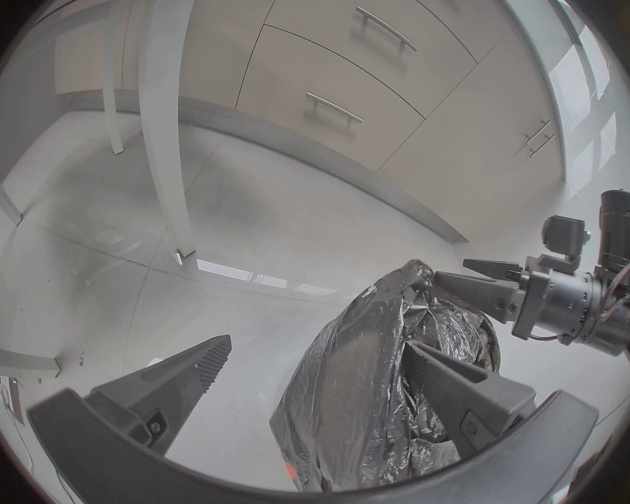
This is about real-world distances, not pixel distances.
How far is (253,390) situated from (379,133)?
25.32 inches

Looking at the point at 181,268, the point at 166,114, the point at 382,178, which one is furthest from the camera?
the point at 382,178

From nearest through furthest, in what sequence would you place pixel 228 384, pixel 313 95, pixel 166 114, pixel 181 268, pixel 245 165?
pixel 166 114 < pixel 228 384 < pixel 181 268 < pixel 313 95 < pixel 245 165

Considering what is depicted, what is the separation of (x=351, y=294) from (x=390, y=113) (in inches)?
18.62

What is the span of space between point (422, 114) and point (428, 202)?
0.364 metres

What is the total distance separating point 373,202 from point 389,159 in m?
0.200

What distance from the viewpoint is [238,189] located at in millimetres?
397

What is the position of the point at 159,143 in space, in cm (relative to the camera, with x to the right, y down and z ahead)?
(-13.1, -9.3, 10.5)

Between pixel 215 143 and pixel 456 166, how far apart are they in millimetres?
773

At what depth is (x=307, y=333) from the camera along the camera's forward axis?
32.0cm

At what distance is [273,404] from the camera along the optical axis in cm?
23.5

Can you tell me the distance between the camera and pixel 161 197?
16.1 cm

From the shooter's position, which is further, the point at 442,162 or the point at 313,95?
the point at 442,162

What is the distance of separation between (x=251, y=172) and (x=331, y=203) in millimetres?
249

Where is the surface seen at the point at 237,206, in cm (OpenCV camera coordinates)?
(-17.3, -10.2, 37.5)

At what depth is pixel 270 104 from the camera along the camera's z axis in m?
0.362

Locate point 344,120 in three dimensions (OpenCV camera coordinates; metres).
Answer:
(0.080, -0.343, 0.400)

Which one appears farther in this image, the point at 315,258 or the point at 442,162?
the point at 442,162

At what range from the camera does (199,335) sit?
23.3cm

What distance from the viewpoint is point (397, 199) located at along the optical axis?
0.699 metres

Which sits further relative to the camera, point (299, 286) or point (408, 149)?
point (408, 149)

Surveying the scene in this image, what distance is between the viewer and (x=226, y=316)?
0.267 meters

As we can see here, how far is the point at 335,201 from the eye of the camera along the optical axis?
1.805ft
